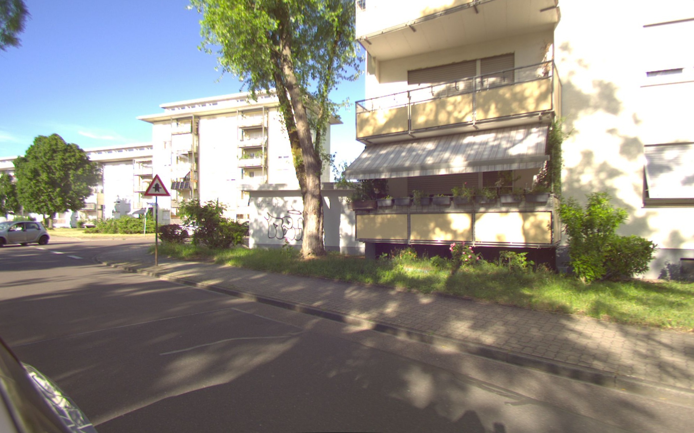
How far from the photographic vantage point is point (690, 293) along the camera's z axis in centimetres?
609

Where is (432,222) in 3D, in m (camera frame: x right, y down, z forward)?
(2.22, 0.16, 8.81)

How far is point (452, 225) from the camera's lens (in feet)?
28.1

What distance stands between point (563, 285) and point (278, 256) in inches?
319

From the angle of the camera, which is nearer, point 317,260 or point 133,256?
point 317,260

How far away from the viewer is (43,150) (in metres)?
42.6

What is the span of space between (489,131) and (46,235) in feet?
85.2

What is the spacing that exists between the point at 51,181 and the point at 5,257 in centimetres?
3350

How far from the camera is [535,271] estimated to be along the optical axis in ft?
24.2

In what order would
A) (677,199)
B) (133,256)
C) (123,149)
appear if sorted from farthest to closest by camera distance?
1. (123,149)
2. (133,256)
3. (677,199)

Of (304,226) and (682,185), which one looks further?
(304,226)

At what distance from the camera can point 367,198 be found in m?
9.89

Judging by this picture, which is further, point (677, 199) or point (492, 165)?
point (677, 199)

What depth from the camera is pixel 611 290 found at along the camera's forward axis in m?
6.27

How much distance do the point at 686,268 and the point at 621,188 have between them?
209 cm

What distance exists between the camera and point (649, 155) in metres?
8.24

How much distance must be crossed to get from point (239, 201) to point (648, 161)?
50148 mm

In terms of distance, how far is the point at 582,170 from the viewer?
875cm

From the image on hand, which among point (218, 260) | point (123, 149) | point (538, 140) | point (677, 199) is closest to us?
point (538, 140)

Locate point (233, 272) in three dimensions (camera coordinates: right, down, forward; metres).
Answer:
(-3.09, 1.58, 10.32)

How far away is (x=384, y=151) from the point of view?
31.6 ft

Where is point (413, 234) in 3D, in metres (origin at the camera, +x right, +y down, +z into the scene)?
(1.80, 0.46, 9.08)

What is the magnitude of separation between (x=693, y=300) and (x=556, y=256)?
346 cm
